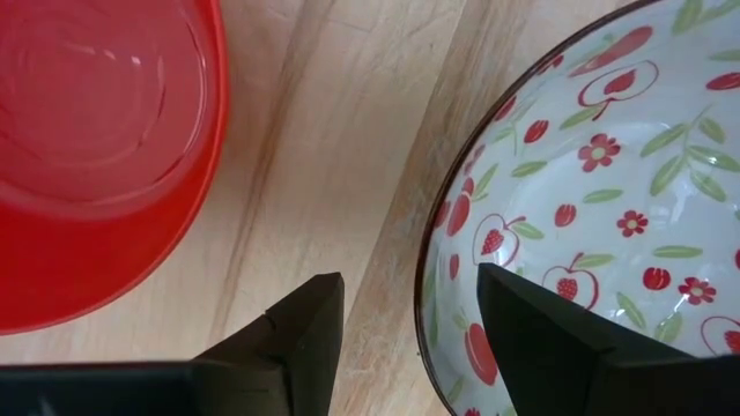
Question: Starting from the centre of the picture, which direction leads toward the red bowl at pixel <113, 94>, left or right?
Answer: left

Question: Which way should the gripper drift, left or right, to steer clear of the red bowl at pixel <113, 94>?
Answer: right

